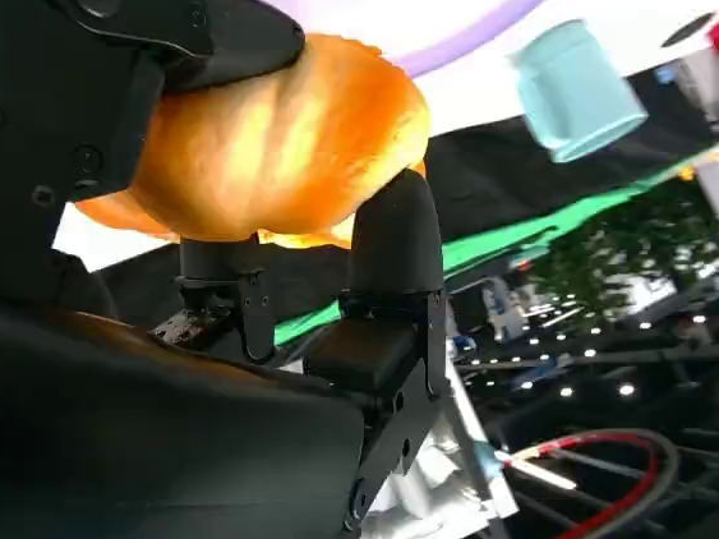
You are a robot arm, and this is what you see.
Question: Give me the range from the camera to the point at (640, 326). Measure in m.
Answer: 4.737 m

Question: Camera distance of the point at (669, 161)? Measure in m.
Answer: 0.976 m

Question: Please determine how far apart the point at (640, 326) and the point at (438, 13) are. Measure in m.
Answer: 5.225 m

